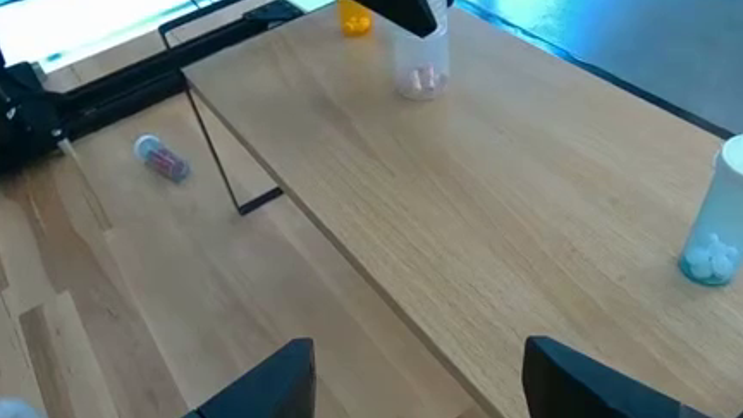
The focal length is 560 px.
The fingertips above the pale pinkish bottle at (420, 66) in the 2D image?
no
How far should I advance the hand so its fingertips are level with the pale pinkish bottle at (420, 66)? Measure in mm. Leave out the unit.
258
